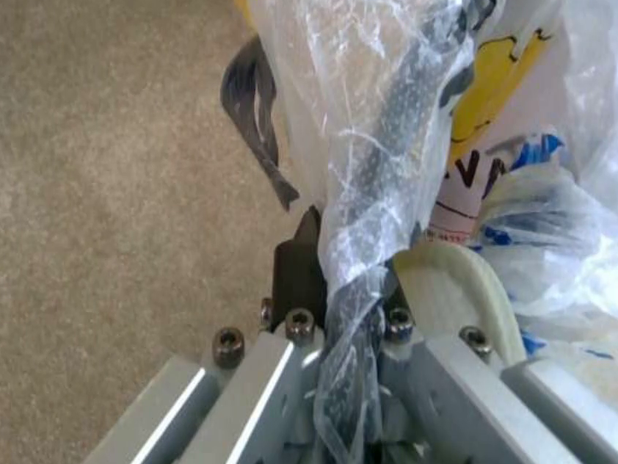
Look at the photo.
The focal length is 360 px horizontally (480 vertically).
**Tell me the distance from the viewpoint to the spot at <170, 50>. Reply in plain English.**
504 mm.

**Based on this photo, what's the distance between the spot at <183, 333> and the spot at <170, 50>? Reply in plain English.**
I'd say 306 mm.

**How far into the scene is the spot at <39, 425>, counting from the camera? Reply in plain English.**
The spot at <39, 425> sits about 319 mm away.

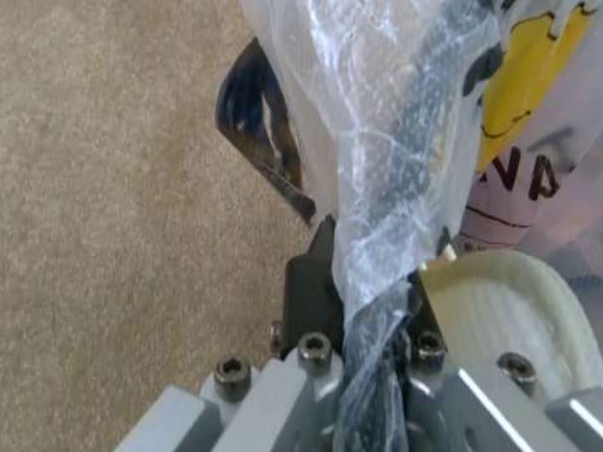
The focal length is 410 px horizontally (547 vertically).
**Tell me the distance from the viewpoint to the spot at <119, 124>. Reply in plain English.**
445 mm.

**Based on this photo, what's the distance between the spot at <70, 13> and the spot at <63, 204>? Reply in plain English.**
I'd say 211 mm.

**How far into the scene is the spot at <70, 13>, counting from the camera? Reply in plain English.**
The spot at <70, 13> sits about 499 mm away.

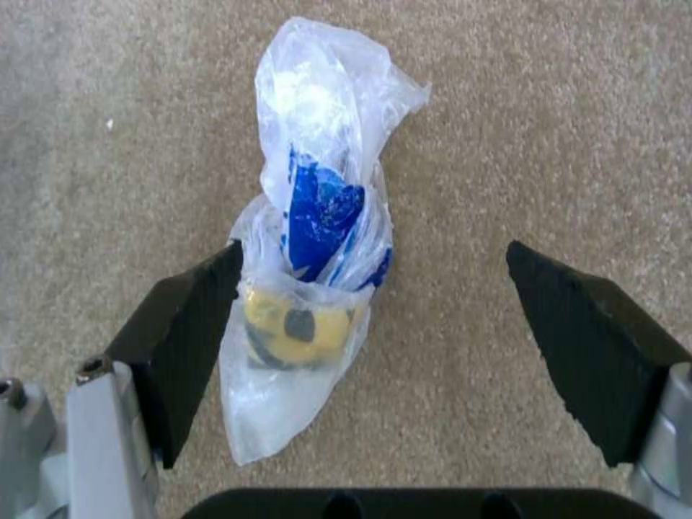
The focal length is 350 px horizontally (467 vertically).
**Tell me the distance from the viewpoint to the spot at <344, 451>. Reply in plain English.**
192 mm.

**Based on this photo, what's the distance between the spot at <522, 371> and the spot at <88, 233>? Reply in plain English.**
I'd say 285 mm.

**How far into the scene is the spot at <522, 371>, counting from the camera? Reply in plain English.**
The spot at <522, 371> sits about 188 mm away.

